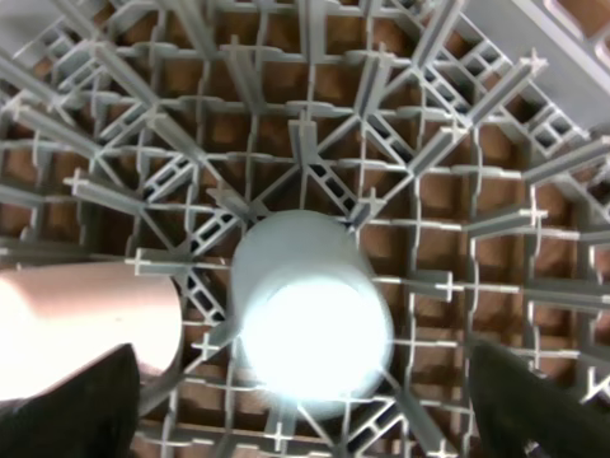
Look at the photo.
Compute the depth of the point at <266, 168> in camera coordinates. Measure in inches. Digits only.

11.2

Is the point at <515, 375> less than 1 in away from where the picture was taken? Yes or no?

no

Let me know the depth of the point at <237, 131>. Measure in inches. Digits only.

11.5

The point at <563, 61> is how far from the camera? Measure in inches. Digits only.

9.7

Looking at this photo, what's the depth of the point at <369, 401>? Measure in inches. Digits only.

10.5

What distance separates the point at <237, 131> from the point at <266, 168>? Measure in inches. Digits only.

1.4

